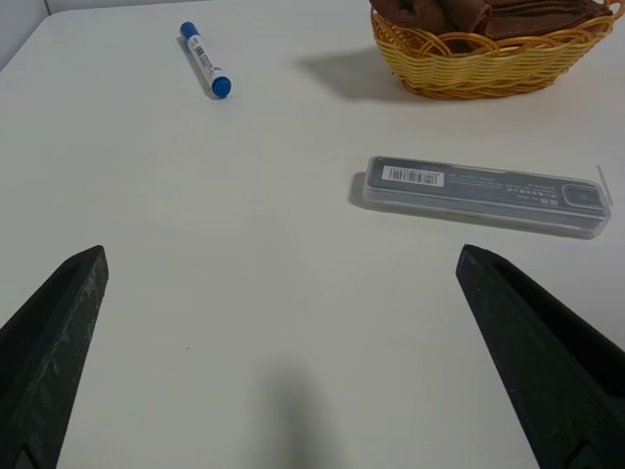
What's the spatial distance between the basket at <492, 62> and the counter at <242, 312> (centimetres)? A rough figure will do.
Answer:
The distance is about 26 centimetres.
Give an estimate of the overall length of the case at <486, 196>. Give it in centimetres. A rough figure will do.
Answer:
close to 13 centimetres
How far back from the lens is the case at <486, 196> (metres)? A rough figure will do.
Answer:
Around 0.27 metres.
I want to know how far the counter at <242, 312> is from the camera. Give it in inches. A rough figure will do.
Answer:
Around 10 inches.
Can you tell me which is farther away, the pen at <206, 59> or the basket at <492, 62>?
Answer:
The pen is deeper.
